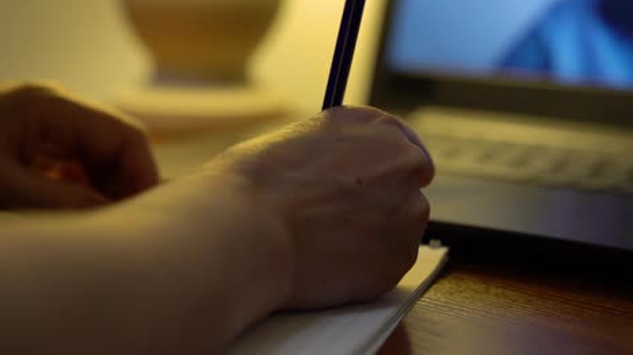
Between the dark blue pen at pixel (x=350, y=23) and the lamp base at pixel (x=201, y=107), the one more in the foreground is the dark blue pen.
Physically, the lamp base at pixel (x=201, y=107) is about 136 millimetres in length.
